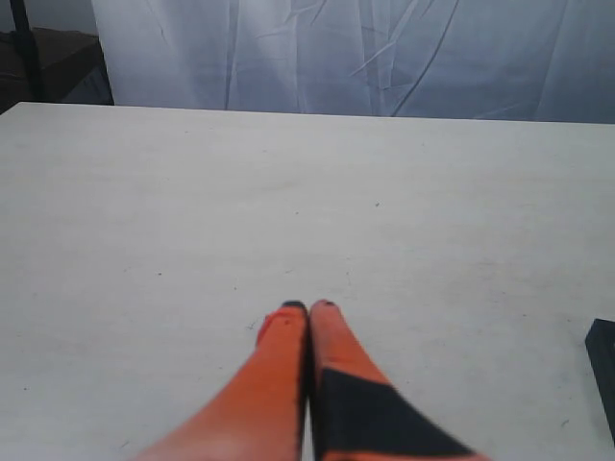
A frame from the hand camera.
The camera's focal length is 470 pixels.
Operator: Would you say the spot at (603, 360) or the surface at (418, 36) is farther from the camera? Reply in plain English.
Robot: Of the spot at (603, 360) and the surface at (418, 36), the one farther from the camera is the surface at (418, 36).
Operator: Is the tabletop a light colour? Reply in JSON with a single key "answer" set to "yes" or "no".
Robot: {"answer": "yes"}
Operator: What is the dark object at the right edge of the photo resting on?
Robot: the white table
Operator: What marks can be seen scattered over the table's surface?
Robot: small dark specks
